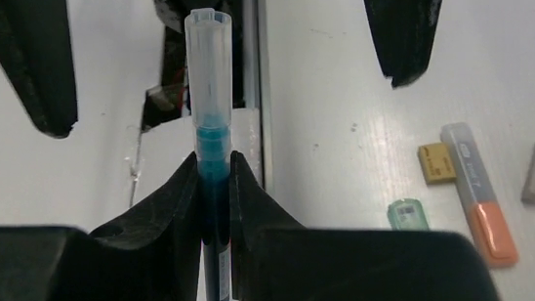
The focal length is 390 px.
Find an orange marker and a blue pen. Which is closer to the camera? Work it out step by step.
Orange marker: pixel (493, 240), depth ≈ 28.5 cm
Blue pen: pixel (207, 26), depth ≈ 9.3 cm
Comparison: 9.3 < 28.5
Closer to the camera: blue pen
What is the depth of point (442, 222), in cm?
31.5
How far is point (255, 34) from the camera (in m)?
0.472
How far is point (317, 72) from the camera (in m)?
0.421
